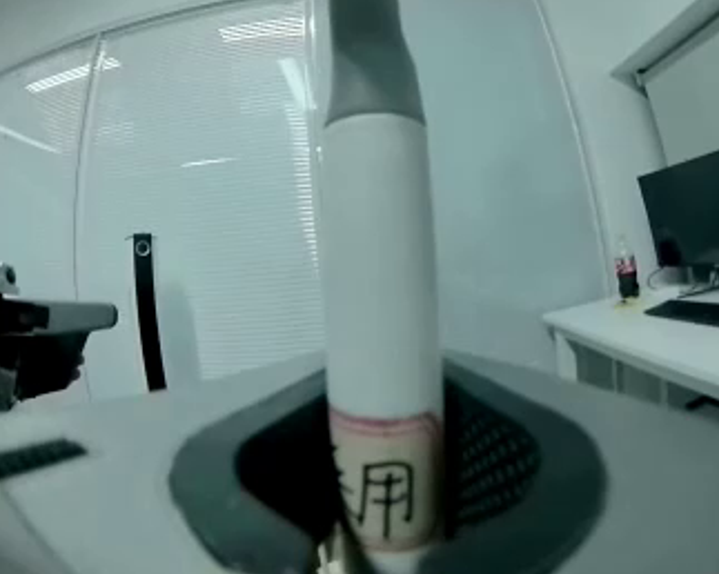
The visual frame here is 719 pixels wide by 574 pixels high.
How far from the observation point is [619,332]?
2.642ft

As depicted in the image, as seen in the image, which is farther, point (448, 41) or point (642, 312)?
point (448, 41)

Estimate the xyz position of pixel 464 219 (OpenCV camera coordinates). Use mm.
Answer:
(397, -248, 1224)

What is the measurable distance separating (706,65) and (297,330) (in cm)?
188.6

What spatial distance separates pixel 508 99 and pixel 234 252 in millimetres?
1282

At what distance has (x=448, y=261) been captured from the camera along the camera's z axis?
124.9 centimetres

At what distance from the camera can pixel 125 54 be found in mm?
1246

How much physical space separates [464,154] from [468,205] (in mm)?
208

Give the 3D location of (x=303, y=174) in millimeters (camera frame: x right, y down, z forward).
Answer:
(-224, -423, 1254)

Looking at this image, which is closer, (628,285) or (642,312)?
(642,312)

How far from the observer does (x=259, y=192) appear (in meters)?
1.274

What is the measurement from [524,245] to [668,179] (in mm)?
591

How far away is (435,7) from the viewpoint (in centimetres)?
112.1

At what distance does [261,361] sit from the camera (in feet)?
4.411

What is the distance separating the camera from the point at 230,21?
3.923 feet

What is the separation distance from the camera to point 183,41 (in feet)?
4.006

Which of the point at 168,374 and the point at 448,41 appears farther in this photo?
the point at 168,374
